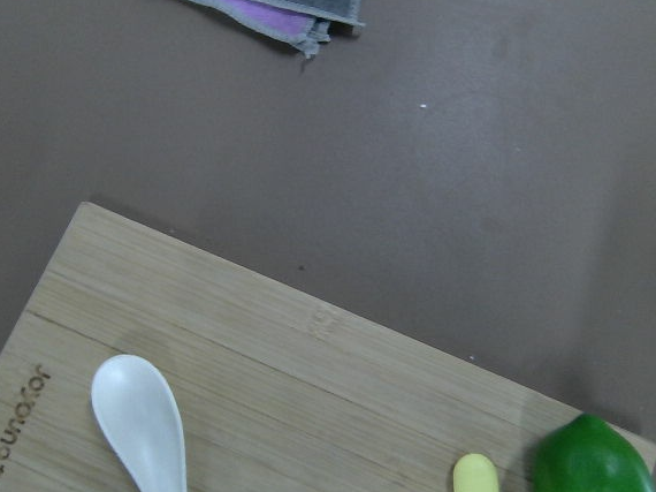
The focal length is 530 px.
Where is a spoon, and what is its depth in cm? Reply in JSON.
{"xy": [136, 411], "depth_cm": 25.2}
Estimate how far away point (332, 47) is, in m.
0.326
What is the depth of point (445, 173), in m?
0.315
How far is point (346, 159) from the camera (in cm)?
31.3
